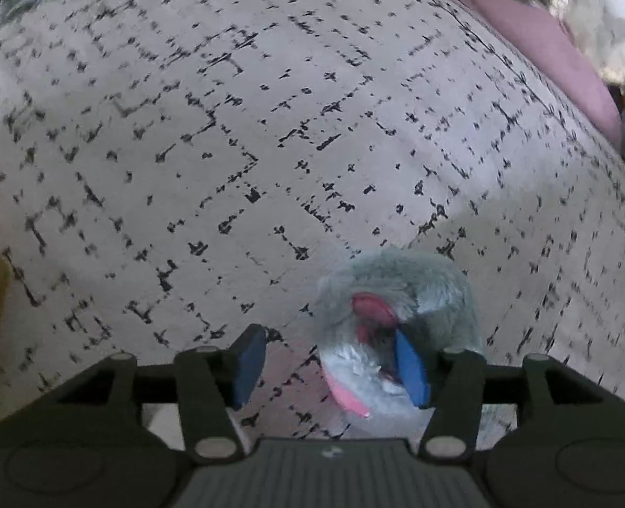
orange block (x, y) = No orange block in this image
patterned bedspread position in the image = (283, 110)
